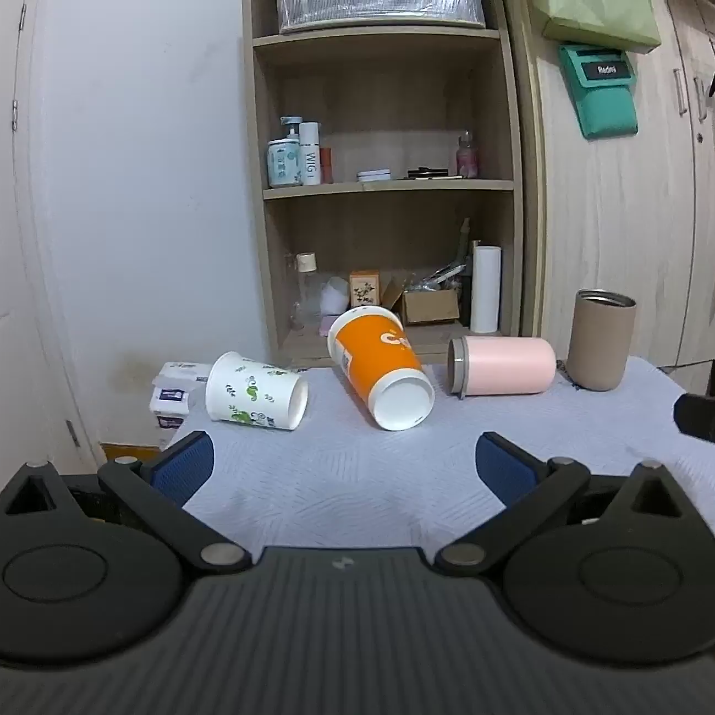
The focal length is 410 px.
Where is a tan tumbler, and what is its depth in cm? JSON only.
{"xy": [602, 331], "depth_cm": 38.0}
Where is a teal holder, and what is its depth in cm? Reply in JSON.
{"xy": [602, 75], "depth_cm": 48.0}
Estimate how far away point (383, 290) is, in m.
1.00
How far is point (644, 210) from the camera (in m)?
0.59
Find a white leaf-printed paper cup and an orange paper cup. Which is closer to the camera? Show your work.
White leaf-printed paper cup: pixel (247, 390), depth: about 36.6 cm
Orange paper cup: pixel (369, 346), depth: about 40.4 cm
Depths: 36.6 < 40.4
Answer: white leaf-printed paper cup
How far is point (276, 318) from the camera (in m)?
0.80
